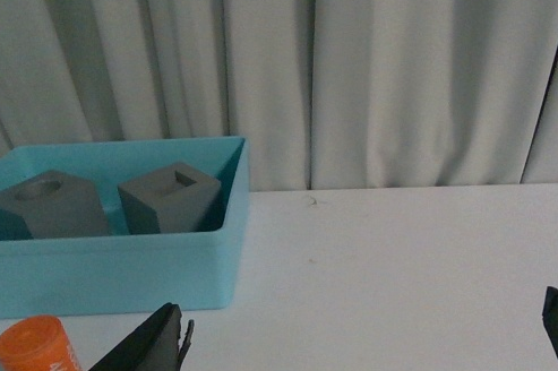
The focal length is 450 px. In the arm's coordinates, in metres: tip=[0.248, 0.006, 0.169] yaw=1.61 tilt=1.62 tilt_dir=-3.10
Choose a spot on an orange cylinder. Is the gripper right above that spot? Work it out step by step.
Orange cylinder: at (35, 363)
Where the gripper would land: below the picture
Gap right in the picture ~ -0.215 m
Gap up in the picture ~ 0.158 m
Picture right, in the arm's axes = (cos(yaw), sin(yaw)) = (cos(1.61), sin(1.61)) = (-0.039, 0.999)
Picture up, in the arm's axes = (-sin(yaw), cos(yaw)) = (-0.999, -0.039)
Move = gap right * picture right + gap up * picture up = -0.215 * (-0.039, 0.999) + 0.158 * (-0.999, -0.039) = (-0.149, -0.221) m
New position = tip + move = (0.248, 0.006) + (-0.149, -0.221) = (0.099, -0.215) m
Distance to move = sqrt((-0.149)**2 + (-0.221)**2) = 0.267 m
Lined up (within 0.02 m)? 0.267 >= 0.02, so no
